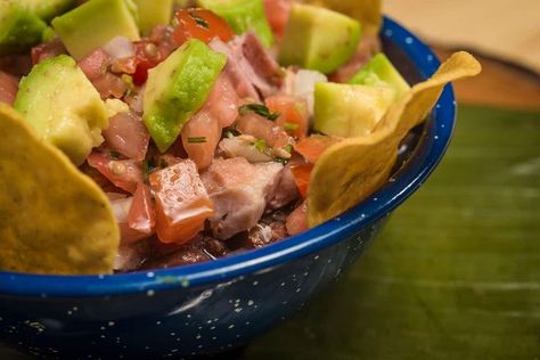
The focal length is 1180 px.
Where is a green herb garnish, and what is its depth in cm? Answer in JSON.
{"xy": [259, 111], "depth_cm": 33.2}
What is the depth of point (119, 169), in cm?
30.9
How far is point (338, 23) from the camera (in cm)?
36.6
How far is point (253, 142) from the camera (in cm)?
32.4
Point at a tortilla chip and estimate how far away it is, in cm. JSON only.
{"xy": [376, 148], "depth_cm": 30.6}
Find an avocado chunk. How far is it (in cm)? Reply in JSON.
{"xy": [179, 90], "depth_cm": 30.9}
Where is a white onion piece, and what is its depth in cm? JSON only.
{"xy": [243, 150], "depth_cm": 32.4}
